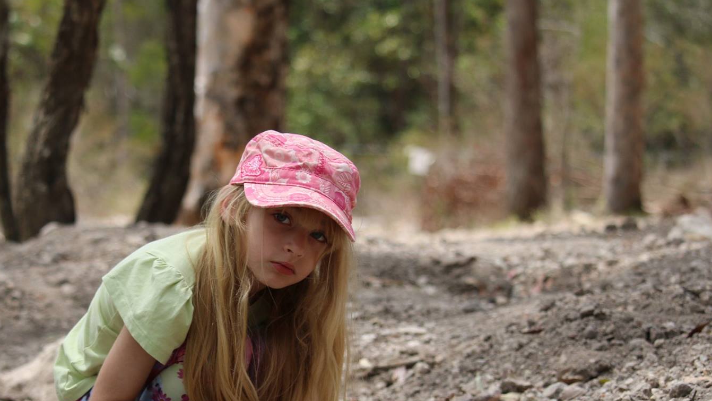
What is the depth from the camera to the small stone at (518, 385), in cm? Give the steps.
Edge pixels: (499, 386), (531, 385)
True span parallel to the image plane ≈ 11.7 cm
Span in pixels = √((531 - 499)² + (386 - 385)²) = 32 px
Focal length ≈ 1030 px
Distance = focal length · true span / span in pixels = 1030 · 11.7 / 32 = 376.6 cm
